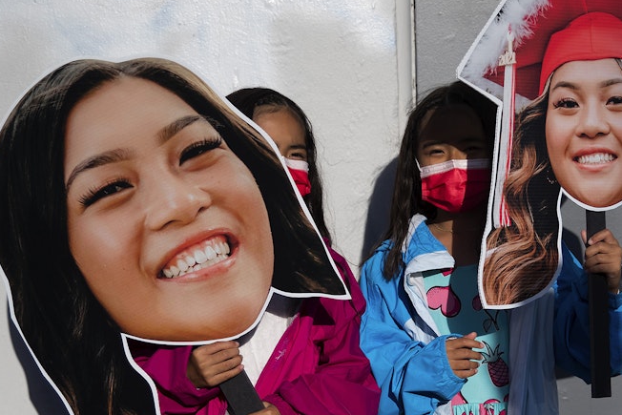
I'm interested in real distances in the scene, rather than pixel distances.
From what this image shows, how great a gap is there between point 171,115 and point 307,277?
1.75 feet

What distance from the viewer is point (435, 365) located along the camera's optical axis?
2.24 metres

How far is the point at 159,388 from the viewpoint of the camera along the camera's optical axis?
2.21m

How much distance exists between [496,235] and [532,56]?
1.54 ft

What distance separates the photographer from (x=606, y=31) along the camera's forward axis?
2.28 m

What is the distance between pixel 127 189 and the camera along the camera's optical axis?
216 cm

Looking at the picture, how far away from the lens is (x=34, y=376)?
2.85 metres

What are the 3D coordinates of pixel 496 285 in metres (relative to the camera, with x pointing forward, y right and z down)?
(2.21, 0.47, 0.20)

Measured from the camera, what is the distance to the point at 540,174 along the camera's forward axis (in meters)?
2.24

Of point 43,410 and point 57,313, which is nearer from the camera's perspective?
point 57,313

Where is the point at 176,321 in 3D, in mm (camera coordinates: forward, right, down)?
(2144, -334, 283)

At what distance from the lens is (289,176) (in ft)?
7.32

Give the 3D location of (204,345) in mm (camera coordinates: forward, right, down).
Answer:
(2141, -263, 342)

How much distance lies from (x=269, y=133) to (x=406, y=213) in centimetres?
49

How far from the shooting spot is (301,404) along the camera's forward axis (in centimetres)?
216

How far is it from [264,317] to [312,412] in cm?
31

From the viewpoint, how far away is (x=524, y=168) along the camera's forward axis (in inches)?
87.7

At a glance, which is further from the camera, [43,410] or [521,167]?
[43,410]

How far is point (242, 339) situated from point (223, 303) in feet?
0.58

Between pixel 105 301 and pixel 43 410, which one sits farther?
pixel 43 410

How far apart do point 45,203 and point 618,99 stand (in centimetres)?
149
